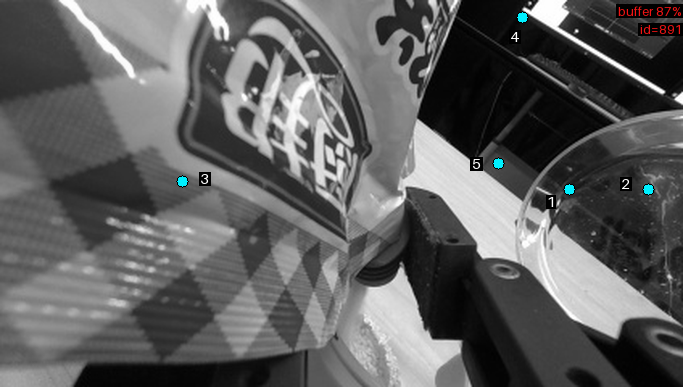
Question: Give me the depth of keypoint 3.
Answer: ~4.3cm.

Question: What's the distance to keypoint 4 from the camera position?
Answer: ~146.7cm.

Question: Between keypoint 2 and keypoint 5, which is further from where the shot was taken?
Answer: Keypoint 5.

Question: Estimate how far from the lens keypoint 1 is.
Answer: ~13.4cm.

